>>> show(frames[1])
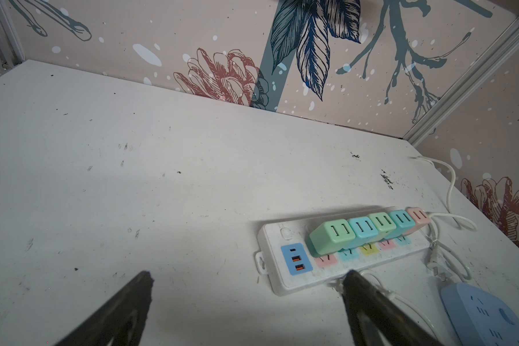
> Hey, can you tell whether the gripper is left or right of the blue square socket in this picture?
Left.
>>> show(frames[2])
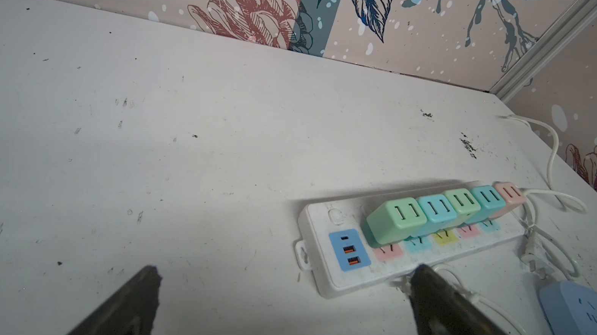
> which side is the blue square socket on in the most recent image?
Right.
